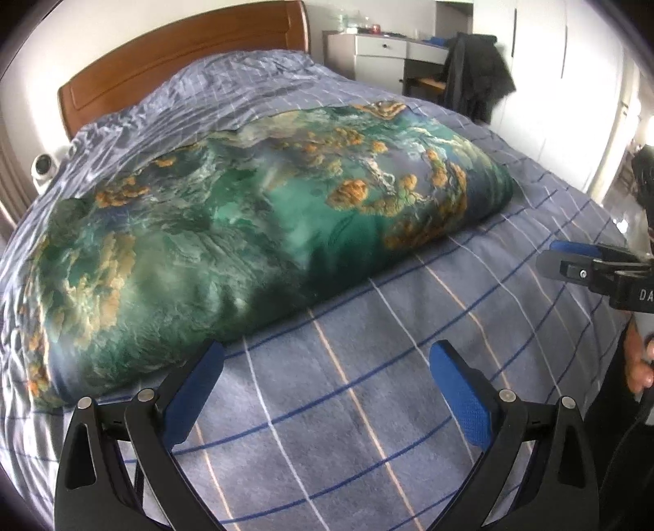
Find the distance between point [328, 481] and the camera. -> Around 10.5 centimetres.
Does the camera see point [281, 485] at a greater distance than point [530, 195]? Write 1 for yes and 0 for no. -> 0
How far is point [281, 485] away from point [282, 271]? -> Around 12.9 centimetres.
Need the closer of point [282, 271] and point [433, 224] to the camera. -> Point [282, 271].
What's the depth to point [145, 367]? -> Around 12.6 centimetres.
Guess how far point [272, 410] is from the lens. -> Around 13.2 centimetres.
Point [530, 195] to point [433, 224], how far? -> Around 23.0 centimetres.
Determine the distance from point [272, 410] to point [328, 481]. -> Around 5.4 centimetres.
